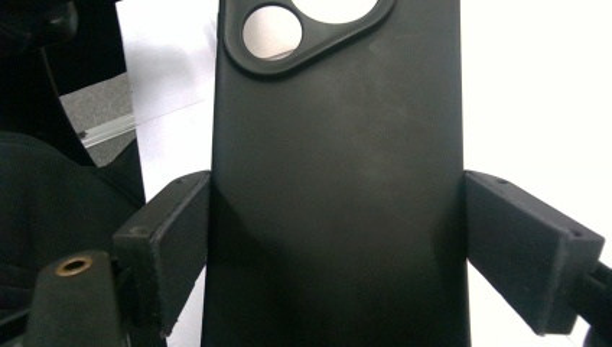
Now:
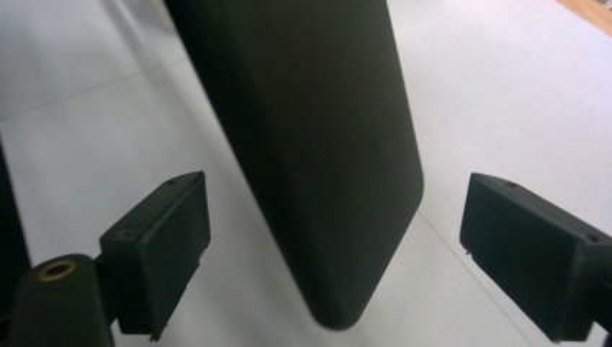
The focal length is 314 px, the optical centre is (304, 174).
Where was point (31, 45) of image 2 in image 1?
[161, 74]
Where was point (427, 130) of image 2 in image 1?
[475, 134]
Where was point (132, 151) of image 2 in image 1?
hidden
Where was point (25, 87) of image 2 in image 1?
[154, 102]
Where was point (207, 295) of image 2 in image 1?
hidden
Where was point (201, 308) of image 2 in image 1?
hidden
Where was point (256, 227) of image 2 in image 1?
hidden
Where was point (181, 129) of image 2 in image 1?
hidden
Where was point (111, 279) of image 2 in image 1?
on the gripper
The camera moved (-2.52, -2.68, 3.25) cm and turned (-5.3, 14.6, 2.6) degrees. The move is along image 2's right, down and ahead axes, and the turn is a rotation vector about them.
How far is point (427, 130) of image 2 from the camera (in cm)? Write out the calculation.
In image 1: (475, 134)
Lens distortion: small
Corrected for the turn = (475, 134) rotated by (5.3, -14.6, -2.6) degrees = (382, 104)
Shift in x = 382 - 427 = -45 px
Pixels from centre = 382 - 304 = 78 px
Depth = (focal length · move right - pixels from centre · move ahead) / shift = (314 · (-2.52) - 78 · 3.25) / (-45) = (-791.28 - 253.5) / (-45) = -1044.78 / (-45) = 23.2 cm
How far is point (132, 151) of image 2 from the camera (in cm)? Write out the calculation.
In image 1: hidden, so can't triangulate
Depth ≈ 20.2 cm
